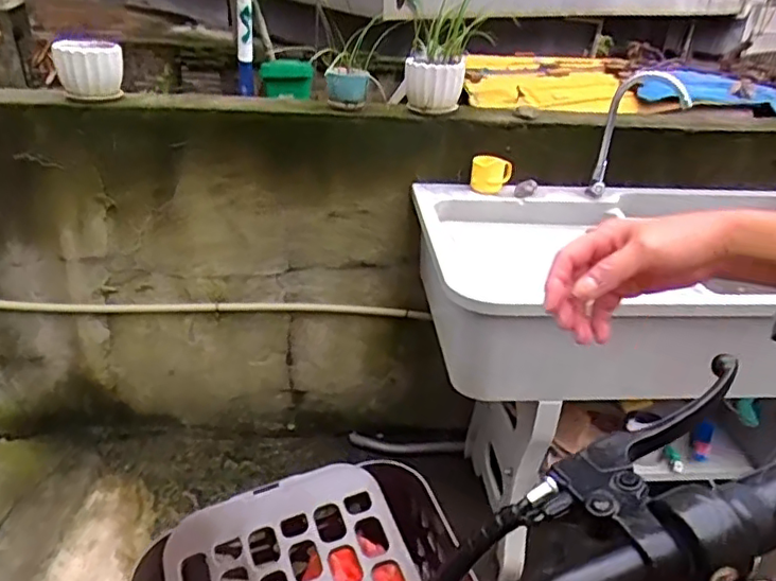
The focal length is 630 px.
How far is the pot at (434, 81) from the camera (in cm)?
161.3
